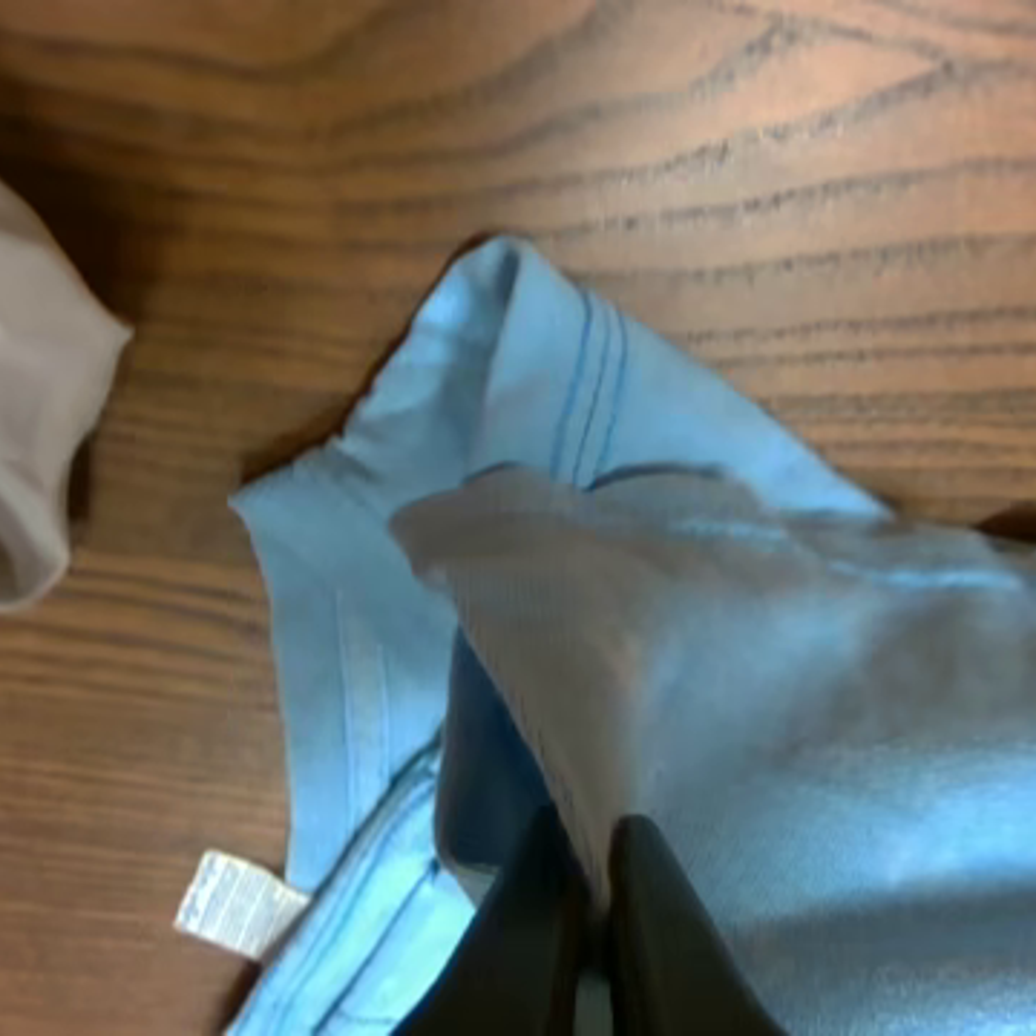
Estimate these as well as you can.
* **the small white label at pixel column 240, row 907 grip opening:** 2.5 centimetres.
